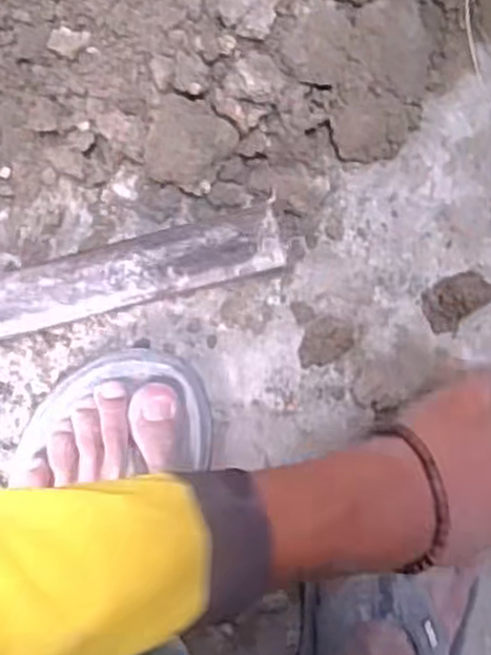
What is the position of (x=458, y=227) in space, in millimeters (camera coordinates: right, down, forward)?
(133, -63, 497)

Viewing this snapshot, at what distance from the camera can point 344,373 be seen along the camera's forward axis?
51.7 centimetres

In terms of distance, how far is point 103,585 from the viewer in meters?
0.303

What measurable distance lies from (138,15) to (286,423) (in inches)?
10.52

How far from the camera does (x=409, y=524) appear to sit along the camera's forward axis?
37.8cm

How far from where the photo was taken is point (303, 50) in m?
0.444

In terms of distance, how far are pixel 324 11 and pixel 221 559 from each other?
0.295 metres

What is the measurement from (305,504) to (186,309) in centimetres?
18.9

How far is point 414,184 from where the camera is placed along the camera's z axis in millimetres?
492

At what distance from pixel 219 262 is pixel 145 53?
13.1 cm

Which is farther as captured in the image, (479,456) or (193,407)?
(193,407)

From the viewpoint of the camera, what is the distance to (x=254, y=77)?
0.446m

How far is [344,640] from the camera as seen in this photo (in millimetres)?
479

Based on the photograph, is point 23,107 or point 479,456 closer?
point 479,456

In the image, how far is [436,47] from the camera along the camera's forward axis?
0.471m

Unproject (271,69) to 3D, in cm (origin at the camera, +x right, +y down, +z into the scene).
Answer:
(1.5, -14.7, 44.8)

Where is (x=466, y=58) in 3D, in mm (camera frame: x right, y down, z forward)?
(134, -163, 473)

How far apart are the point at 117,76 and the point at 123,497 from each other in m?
0.263

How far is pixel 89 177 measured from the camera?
0.477 meters

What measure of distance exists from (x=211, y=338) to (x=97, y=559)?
22.9cm
